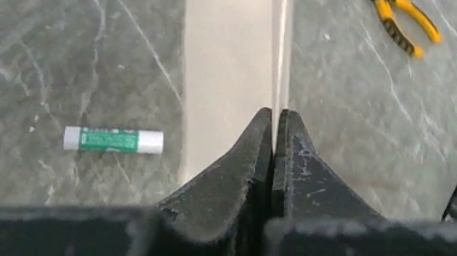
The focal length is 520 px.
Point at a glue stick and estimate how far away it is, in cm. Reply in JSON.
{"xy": [81, 138], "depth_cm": 43.3}
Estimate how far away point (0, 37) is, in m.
0.460
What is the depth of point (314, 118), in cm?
53.9
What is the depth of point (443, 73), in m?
0.629
